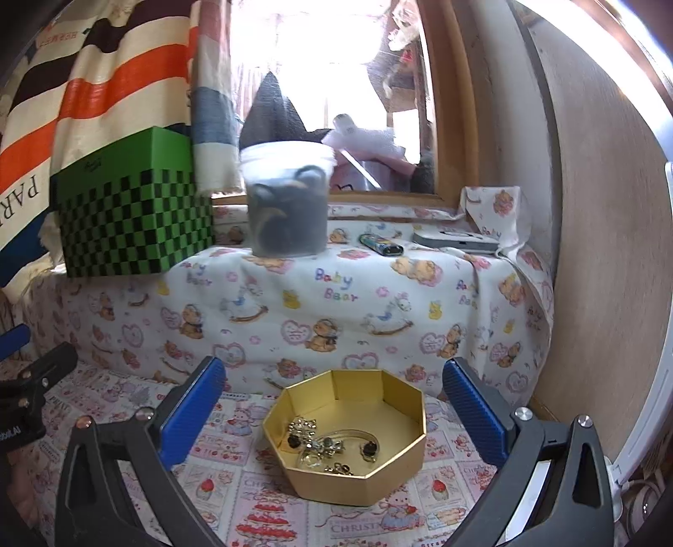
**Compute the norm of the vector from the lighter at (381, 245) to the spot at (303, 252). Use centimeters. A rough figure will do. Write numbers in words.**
seven centimetres

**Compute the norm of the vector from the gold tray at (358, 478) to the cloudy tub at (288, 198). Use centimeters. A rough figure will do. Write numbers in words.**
twenty-one centimetres

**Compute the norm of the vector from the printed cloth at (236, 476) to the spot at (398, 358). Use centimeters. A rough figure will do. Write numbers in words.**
eighteen centimetres

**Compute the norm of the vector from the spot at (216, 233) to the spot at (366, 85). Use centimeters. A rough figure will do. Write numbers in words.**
one hundred twenty-five centimetres

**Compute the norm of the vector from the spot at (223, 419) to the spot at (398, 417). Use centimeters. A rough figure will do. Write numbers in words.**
sixteen centimetres

